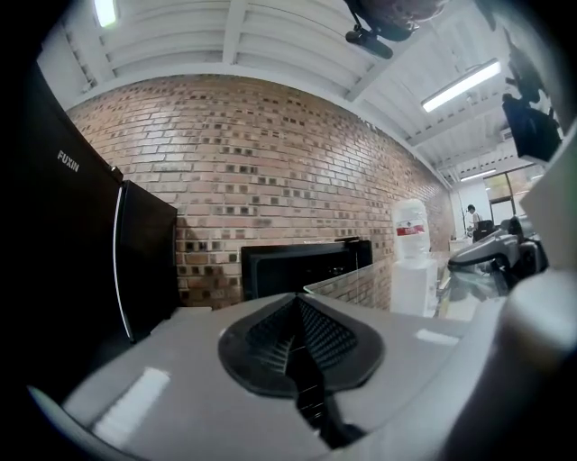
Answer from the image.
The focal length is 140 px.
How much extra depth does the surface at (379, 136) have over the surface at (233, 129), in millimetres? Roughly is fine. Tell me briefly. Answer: Just about 568 mm.
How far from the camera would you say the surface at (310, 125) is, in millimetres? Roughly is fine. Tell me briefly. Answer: About 873 mm.
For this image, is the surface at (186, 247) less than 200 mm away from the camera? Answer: nope
